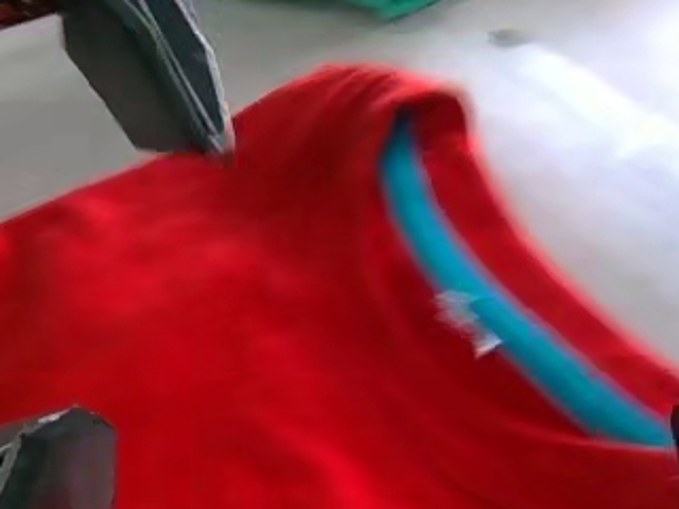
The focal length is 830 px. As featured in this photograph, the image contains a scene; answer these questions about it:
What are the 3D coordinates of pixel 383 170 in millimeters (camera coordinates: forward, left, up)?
(221, -12, 22)

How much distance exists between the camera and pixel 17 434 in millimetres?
78

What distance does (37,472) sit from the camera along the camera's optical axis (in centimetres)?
7.3

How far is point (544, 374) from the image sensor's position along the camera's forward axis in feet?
0.561

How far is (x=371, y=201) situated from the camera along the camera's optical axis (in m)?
0.216

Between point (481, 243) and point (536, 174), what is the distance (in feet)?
0.106

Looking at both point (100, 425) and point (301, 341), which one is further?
point (301, 341)

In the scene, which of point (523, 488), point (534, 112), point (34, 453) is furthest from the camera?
point (534, 112)

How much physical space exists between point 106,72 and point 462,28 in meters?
0.142

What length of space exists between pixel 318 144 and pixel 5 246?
88 millimetres

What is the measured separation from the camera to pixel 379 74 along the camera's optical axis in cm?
23.3

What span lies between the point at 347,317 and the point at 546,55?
126mm

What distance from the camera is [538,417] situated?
16.8 centimetres

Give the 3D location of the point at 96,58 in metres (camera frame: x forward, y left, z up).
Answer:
(0.194, 0.056, 0.045)

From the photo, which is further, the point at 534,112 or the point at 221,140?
the point at 534,112

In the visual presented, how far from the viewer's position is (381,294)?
19.8 cm

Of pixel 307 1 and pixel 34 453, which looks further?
pixel 307 1

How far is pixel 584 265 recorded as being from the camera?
0.197 metres

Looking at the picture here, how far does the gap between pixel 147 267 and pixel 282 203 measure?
0.133 feet

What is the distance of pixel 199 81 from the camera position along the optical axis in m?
0.161

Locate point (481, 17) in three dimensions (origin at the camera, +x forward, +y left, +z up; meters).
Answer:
(0.294, -0.049, 0.081)

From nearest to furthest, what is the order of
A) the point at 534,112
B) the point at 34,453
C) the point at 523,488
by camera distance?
1. the point at 34,453
2. the point at 523,488
3. the point at 534,112
